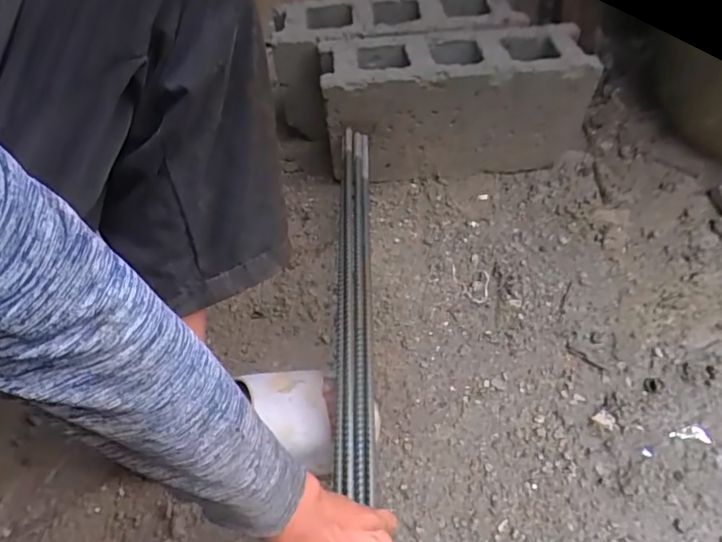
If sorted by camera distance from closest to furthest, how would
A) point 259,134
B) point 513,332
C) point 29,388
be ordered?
point 29,388 < point 259,134 < point 513,332

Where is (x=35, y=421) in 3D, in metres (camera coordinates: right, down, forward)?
(-0.388, 0.180, 0.611)

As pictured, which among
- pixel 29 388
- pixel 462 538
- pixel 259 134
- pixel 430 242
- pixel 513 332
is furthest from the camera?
pixel 430 242

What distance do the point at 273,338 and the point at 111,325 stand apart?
1.380 feet

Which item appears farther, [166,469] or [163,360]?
[166,469]

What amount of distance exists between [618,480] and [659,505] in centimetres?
4.3

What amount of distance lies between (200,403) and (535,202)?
2.067 ft

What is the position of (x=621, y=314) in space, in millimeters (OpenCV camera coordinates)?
(342, 57, 673)

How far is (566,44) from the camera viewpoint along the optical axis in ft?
2.30

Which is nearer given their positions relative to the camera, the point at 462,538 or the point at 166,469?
the point at 166,469

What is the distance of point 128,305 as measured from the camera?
10.87 inches

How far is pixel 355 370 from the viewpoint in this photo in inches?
22.23

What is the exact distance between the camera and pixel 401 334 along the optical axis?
26.54 inches

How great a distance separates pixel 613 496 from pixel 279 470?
0.38 meters

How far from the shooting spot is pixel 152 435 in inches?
12.24

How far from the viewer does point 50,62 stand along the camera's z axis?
0.29m

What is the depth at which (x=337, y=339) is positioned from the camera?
0.68 metres

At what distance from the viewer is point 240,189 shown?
1.386ft

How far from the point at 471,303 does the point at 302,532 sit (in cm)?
38.6

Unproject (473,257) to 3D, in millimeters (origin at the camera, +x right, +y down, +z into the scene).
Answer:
(162, -19, 735)

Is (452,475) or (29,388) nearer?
(29,388)

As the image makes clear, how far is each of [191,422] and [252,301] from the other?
16.17 inches

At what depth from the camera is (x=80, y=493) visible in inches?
22.50
